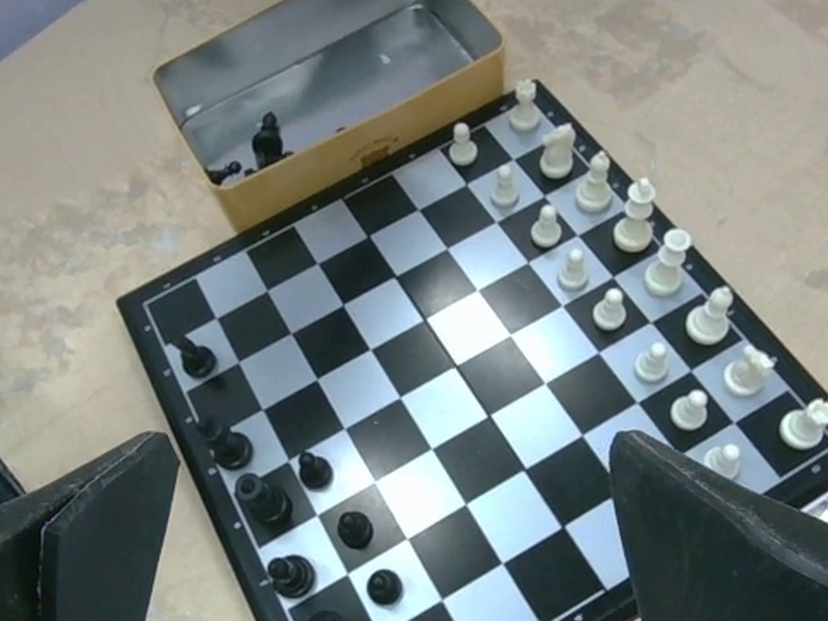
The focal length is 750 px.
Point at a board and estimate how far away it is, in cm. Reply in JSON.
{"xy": [417, 362], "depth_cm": 38.0}
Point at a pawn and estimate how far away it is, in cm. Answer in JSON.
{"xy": [462, 148], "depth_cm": 42.7}
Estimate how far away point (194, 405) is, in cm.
38.6
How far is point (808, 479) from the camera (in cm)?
33.3
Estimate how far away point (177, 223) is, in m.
0.457
